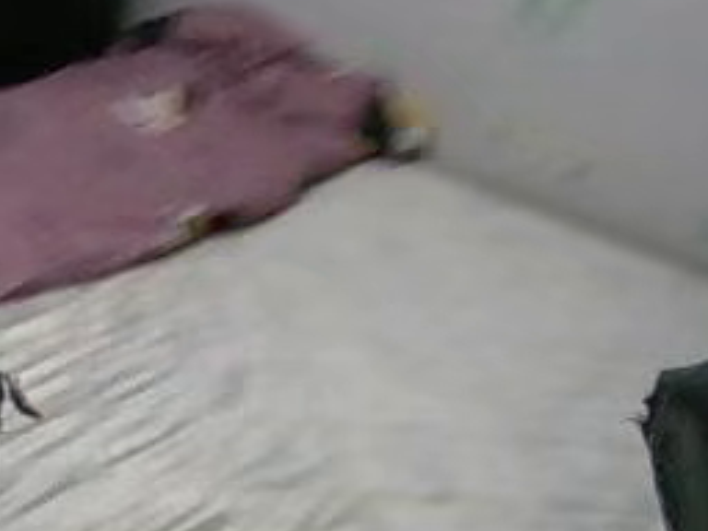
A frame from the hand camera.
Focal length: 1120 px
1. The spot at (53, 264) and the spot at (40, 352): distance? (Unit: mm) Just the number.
147
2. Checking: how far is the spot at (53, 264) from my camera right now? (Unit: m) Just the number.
1.025
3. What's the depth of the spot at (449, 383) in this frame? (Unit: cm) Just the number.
100.6
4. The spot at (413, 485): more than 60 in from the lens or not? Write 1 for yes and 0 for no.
0
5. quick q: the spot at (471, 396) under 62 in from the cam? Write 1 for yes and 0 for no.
1
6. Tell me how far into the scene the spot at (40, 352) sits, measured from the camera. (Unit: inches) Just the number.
35.4
